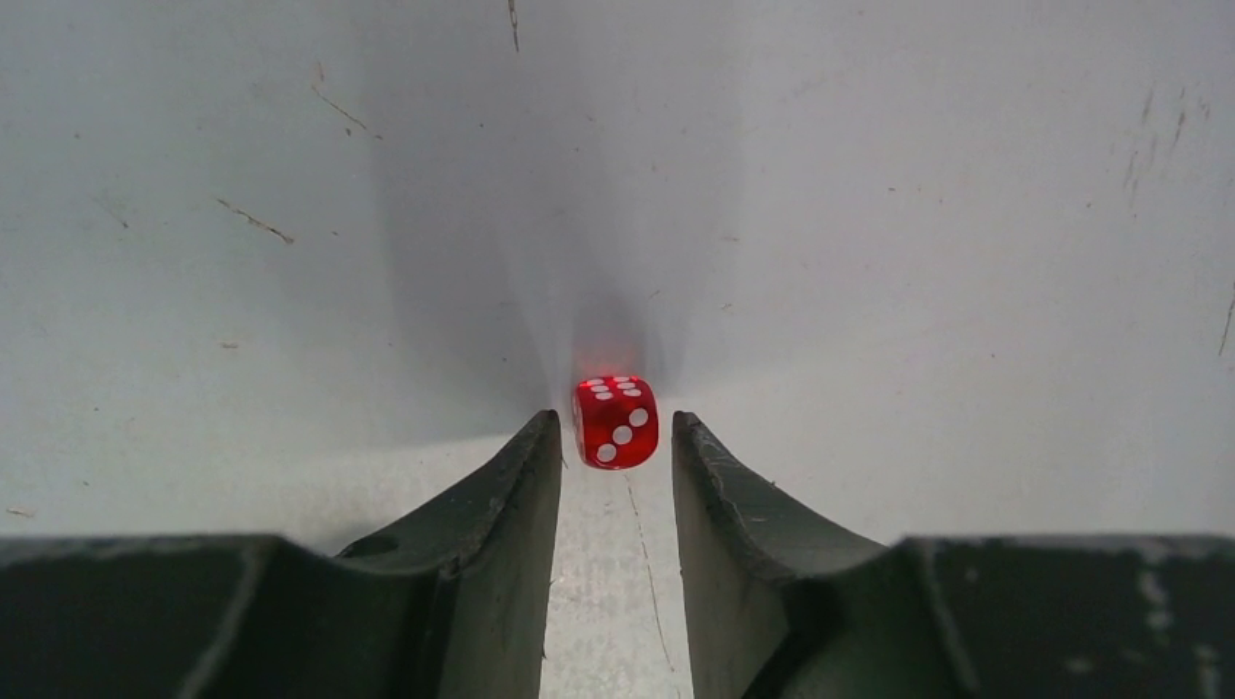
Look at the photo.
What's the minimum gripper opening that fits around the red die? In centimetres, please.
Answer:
1.9 centimeters
